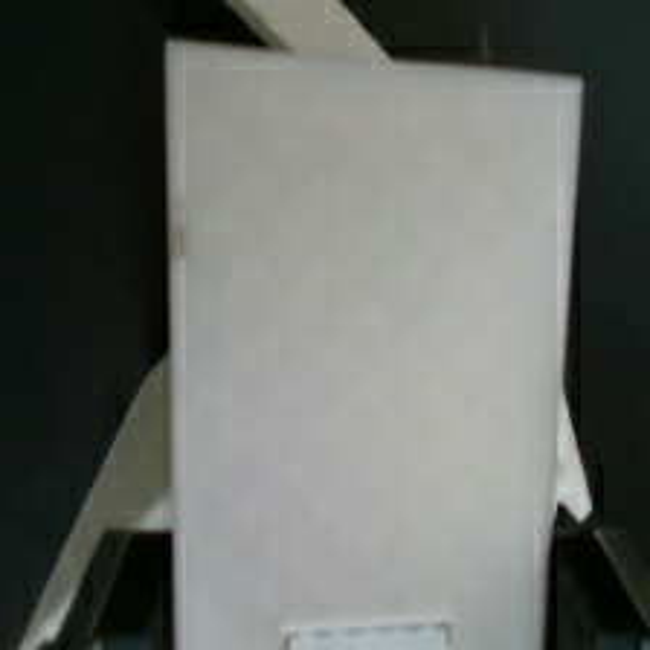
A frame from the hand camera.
Input: How long would a straight line from pixel <132, 245> to pixel <76, 349> be?
Options: 0.015 m | 0.009 m | 0.024 m | 0.039 m
Output: 0.039 m
Input: Which is the more distant of pixel <619, 47> and pixel <24, 71>?
Options: pixel <619, 47> | pixel <24, 71>
Output: pixel <619, 47>
Input: how far apart pixel <584, 224> and pixel <24, 71>
Options: 0.135 m | 0.064 m | 0.285 m
Output: 0.285 m
Input: Depth of pixel <10, 439> from the viewer?
Options: 0.045 m | 0.219 m | 0.021 m | 0.100 m
Output: 0.219 m
Input: Which one is closer to the lens, pixel <584, 224> or pixel <132, 245>, in this image?
Options: pixel <132, 245> | pixel <584, 224>
Output: pixel <132, 245>
